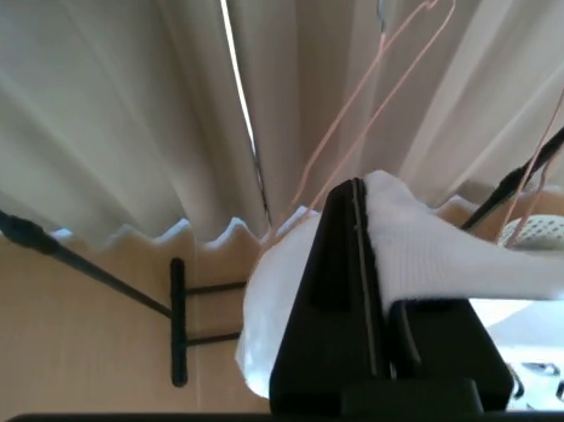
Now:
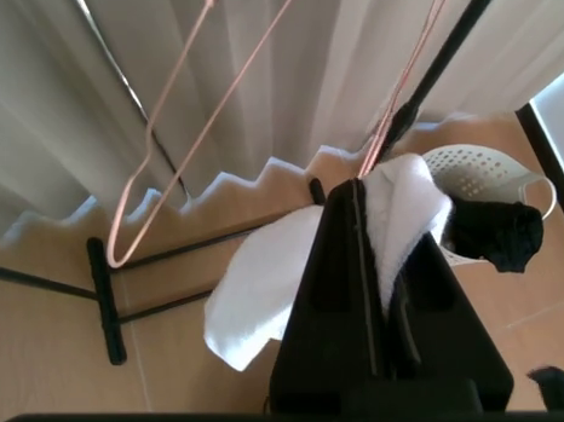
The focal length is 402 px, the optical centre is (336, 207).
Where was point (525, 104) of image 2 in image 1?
out of view
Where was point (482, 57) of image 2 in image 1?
out of view
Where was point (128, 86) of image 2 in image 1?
[247, 124]
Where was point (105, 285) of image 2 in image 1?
[180, 306]
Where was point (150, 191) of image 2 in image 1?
[235, 220]
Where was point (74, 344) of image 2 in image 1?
[143, 357]
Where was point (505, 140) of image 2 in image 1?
out of view
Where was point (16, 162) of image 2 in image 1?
[133, 180]
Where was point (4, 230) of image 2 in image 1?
[105, 239]
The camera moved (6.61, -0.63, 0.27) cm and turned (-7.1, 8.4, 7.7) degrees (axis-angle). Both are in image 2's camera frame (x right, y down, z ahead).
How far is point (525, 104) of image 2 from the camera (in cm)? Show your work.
In image 1: out of view, so can't triangulate
Estimated depth: about 169.0 cm
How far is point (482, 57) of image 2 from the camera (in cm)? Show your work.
In image 1: out of view, so can't triangulate
Estimated depth: about 117.5 cm
